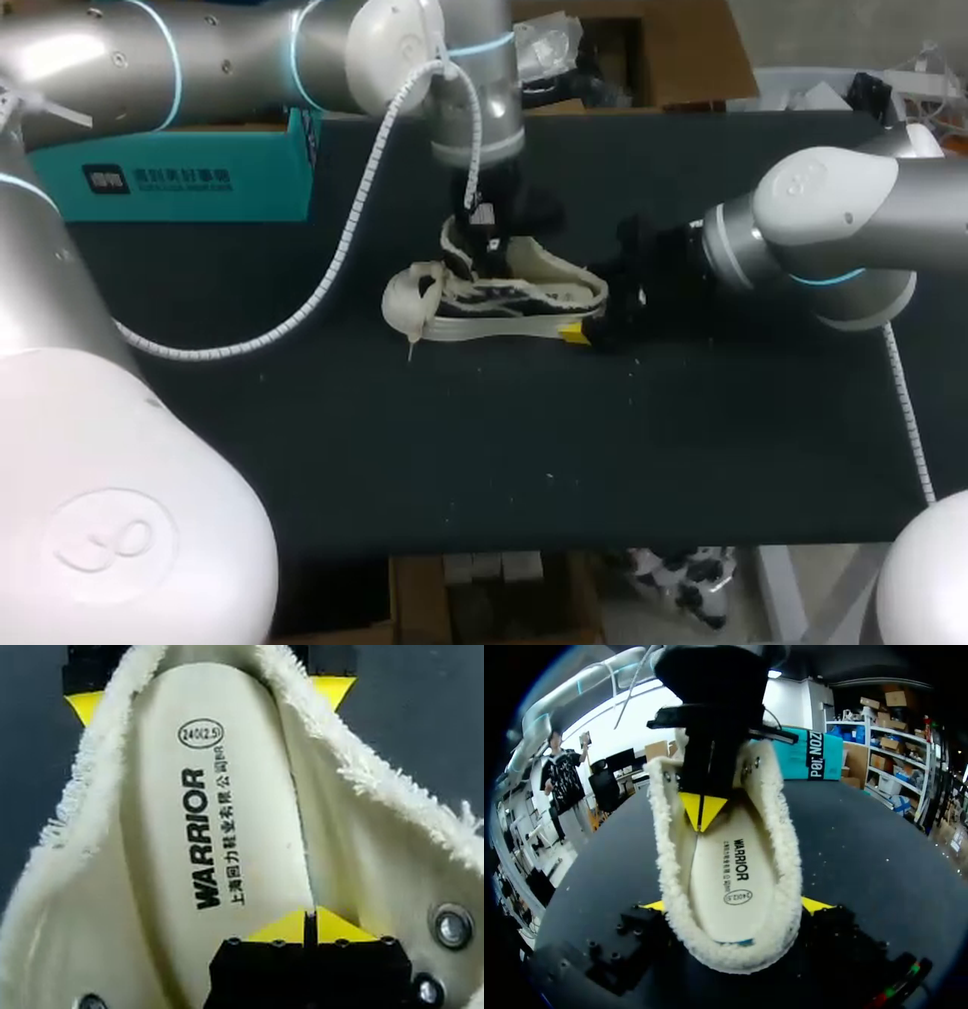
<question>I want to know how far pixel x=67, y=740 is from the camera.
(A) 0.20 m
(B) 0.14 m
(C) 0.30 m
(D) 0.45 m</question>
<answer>(B) 0.14 m</answer>
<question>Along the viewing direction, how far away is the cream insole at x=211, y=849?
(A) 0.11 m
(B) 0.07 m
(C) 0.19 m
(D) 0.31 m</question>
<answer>(A) 0.11 m</answer>
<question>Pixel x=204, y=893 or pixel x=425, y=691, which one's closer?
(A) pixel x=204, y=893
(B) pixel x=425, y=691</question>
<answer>(A) pixel x=204, y=893</answer>
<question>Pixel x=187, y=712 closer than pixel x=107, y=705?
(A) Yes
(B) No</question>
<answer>(B) No</answer>
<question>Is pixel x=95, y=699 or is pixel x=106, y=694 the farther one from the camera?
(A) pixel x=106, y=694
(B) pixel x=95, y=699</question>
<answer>(B) pixel x=95, y=699</answer>
